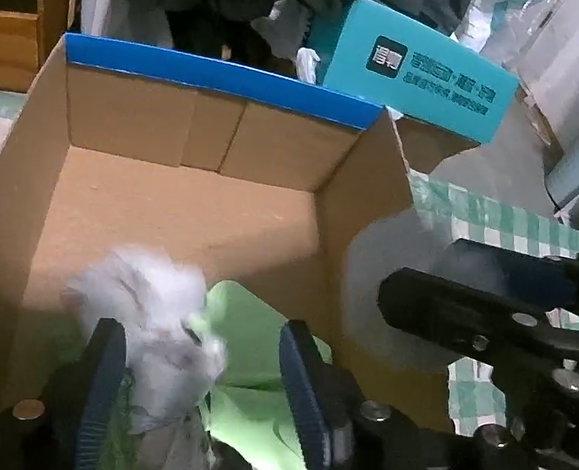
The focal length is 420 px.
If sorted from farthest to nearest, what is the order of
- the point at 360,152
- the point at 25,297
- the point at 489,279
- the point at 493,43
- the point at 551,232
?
the point at 493,43, the point at 551,232, the point at 360,152, the point at 25,297, the point at 489,279

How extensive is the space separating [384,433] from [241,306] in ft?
0.720

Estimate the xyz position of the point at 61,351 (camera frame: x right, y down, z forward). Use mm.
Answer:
(-138, 74, 226)

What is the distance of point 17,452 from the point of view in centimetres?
5.6

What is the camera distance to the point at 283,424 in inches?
9.87

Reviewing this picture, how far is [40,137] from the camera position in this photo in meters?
0.219

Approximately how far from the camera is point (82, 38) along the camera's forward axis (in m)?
0.215

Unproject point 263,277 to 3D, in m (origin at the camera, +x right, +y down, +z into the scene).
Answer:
(-0.019, 0.031, 0.310)

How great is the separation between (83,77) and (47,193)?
0.086m

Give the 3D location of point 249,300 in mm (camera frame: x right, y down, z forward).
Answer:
(-27, 46, 293)

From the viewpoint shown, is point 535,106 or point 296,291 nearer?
point 296,291

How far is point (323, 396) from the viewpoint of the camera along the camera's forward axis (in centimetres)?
9.0

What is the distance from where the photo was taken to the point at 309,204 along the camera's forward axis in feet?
1.182

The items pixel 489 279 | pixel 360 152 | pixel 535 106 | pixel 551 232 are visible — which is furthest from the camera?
pixel 535 106

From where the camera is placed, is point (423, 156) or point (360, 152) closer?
point (360, 152)

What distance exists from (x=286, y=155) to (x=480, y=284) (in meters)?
0.209

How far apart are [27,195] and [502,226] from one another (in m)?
0.482

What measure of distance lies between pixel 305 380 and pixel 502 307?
0.054m

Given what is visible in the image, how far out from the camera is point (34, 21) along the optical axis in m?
0.547

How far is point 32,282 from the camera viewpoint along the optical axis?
0.779 ft

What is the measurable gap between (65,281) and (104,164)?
0.103 m

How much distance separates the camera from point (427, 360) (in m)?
0.135

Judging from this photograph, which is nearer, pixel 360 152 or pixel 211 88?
pixel 211 88
